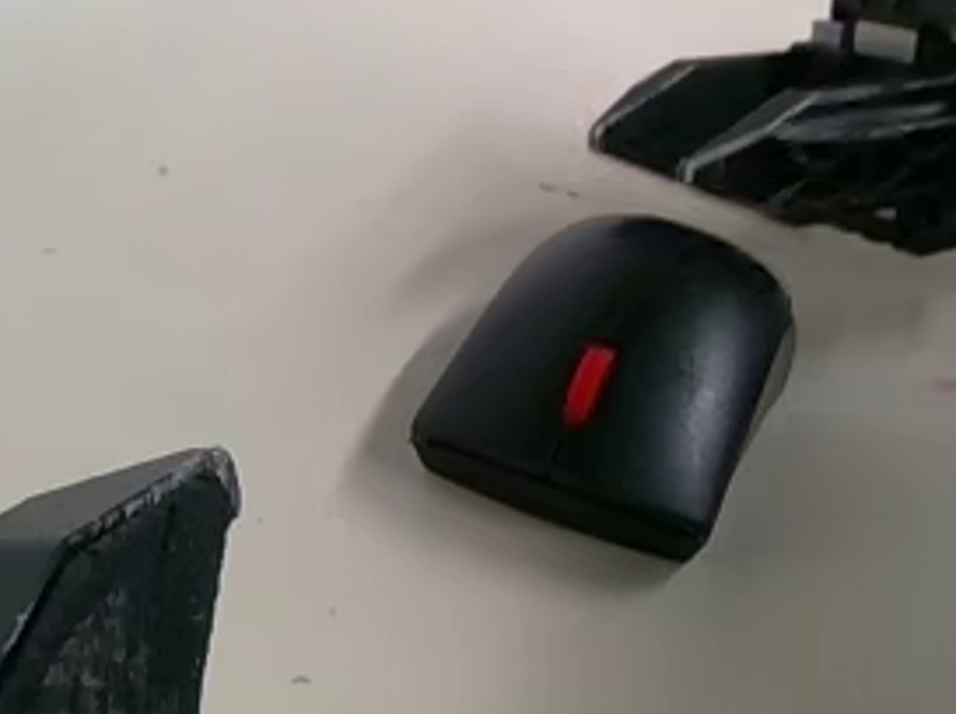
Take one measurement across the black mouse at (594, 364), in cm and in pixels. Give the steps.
Actual span ≈ 5.6 cm
Endpoints: (484, 313), (748, 436)
Apparent span = √((748 − 484)² + (436 − 313)²) = 291 px
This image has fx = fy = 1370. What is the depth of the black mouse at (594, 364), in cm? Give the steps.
Depth = focal length × actual span / apparent span = 1370 × 5.6 / 291 = 26.4 cm
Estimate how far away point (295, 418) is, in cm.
26.4
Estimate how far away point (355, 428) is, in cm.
26.4
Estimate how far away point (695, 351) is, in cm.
26.3
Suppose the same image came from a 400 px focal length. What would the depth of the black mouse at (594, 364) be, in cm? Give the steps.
Depth = focal length × actual span / apparent span = 400 × 5.6 / 291 = 7.7 cm
